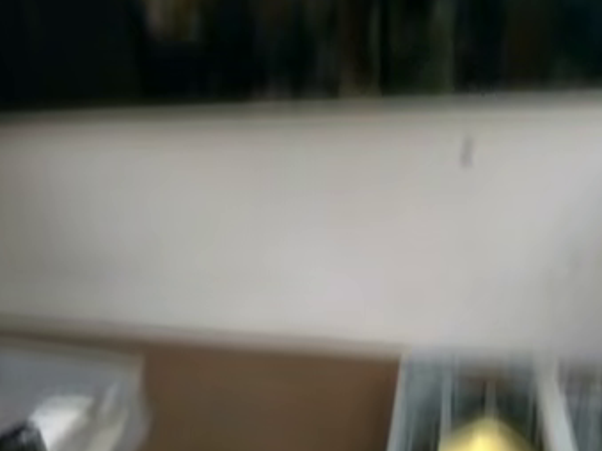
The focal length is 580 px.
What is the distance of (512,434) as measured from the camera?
691mm

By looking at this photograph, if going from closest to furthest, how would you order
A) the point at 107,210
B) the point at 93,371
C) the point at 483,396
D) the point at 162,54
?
the point at 483,396 → the point at 93,371 → the point at 162,54 → the point at 107,210

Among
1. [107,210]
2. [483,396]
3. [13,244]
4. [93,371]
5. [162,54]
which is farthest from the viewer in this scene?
[13,244]

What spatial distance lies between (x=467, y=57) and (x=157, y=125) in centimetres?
47.0

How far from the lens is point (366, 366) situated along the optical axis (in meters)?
0.918

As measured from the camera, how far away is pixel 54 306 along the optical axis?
1107mm

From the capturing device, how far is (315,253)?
2.978 feet

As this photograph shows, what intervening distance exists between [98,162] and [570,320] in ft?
2.556

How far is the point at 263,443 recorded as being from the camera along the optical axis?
2.533ft

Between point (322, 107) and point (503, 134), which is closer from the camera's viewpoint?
point (503, 134)

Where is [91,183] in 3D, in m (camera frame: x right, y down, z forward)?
(-0.350, -0.069, 0.980)

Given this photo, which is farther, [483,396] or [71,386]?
[71,386]

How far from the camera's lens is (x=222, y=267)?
3.169 ft

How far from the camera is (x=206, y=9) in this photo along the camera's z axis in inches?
32.95

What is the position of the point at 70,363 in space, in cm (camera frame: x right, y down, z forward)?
(-32.4, 19.4, 81.3)

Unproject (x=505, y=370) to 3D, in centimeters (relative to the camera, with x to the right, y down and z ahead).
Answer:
(26.1, 18.5, 72.1)

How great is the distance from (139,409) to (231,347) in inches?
9.70

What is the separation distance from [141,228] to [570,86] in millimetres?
691

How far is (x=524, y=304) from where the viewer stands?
839mm

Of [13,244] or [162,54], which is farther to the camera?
[13,244]

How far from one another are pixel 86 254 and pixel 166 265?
0.158 meters

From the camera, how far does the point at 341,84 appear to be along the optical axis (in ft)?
2.686

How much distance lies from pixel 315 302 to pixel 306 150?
25.4 cm
